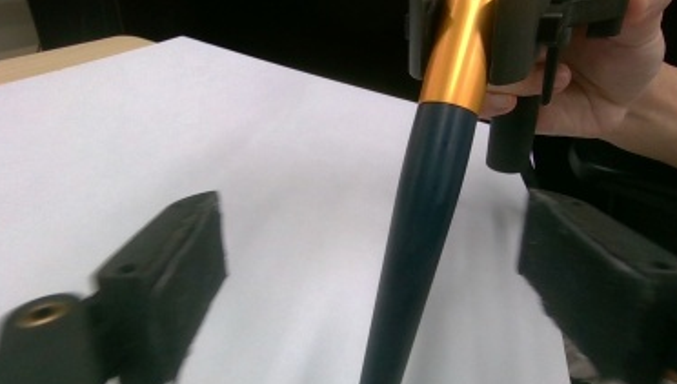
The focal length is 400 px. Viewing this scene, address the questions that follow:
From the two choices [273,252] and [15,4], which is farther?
[15,4]

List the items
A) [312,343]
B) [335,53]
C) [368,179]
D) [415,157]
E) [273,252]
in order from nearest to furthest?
1. [415,157]
2. [312,343]
3. [273,252]
4. [368,179]
5. [335,53]

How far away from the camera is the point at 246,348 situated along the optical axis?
19.4 centimetres

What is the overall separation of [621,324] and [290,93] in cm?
43.8

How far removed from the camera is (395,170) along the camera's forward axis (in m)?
0.366

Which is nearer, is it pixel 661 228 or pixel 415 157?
pixel 415 157

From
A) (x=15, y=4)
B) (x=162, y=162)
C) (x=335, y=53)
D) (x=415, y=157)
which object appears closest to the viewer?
(x=415, y=157)

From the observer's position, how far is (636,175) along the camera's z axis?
343 mm

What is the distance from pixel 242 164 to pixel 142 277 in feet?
0.885

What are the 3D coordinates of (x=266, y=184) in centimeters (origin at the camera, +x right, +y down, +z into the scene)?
(-5.7, -0.6, 31.0)

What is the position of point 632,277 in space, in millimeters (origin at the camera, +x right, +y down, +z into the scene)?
(46, 13, 62)

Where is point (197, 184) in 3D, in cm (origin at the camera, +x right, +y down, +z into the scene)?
(-10.5, -0.5, 29.3)

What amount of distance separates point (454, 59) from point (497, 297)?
0.198 metres

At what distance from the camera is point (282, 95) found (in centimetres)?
46.0

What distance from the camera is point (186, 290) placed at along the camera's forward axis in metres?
0.075

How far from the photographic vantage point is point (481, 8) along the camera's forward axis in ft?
0.342

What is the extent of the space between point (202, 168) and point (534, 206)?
27.0cm

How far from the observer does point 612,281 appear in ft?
0.215

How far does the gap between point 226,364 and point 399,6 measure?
86.9cm

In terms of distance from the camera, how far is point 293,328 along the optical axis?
0.685ft

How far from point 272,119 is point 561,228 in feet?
1.166

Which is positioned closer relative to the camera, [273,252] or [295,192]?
[273,252]

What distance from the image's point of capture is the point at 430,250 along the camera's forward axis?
104 mm
